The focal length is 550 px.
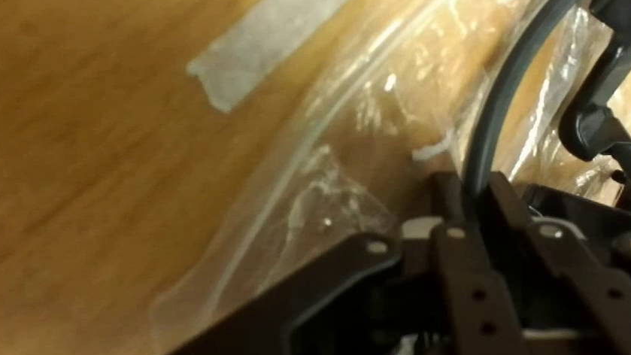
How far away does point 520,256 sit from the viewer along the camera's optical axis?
12.8 cm

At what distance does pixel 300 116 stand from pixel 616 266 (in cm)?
7.6

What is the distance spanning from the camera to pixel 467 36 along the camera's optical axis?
14.4 cm

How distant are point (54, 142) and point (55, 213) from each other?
0.013 meters

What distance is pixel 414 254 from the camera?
123 mm

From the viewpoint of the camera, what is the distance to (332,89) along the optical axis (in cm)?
12.3

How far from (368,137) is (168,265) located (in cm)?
5.5

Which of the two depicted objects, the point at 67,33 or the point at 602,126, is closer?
the point at 67,33

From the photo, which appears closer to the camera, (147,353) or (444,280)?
(444,280)

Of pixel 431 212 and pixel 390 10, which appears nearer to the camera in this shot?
pixel 390 10

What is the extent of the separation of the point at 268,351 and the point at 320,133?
0.053 m

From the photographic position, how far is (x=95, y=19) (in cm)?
8.9

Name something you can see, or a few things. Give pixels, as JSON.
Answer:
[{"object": "cable", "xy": [505, 77]}]

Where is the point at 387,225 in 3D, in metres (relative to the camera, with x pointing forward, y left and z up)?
(0.155, -0.021, -0.013)

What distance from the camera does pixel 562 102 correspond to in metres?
0.183

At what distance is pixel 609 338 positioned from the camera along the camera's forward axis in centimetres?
8.2

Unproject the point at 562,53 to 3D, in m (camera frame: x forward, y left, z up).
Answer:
(0.173, -0.081, 0.041)

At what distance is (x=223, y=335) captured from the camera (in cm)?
9.5
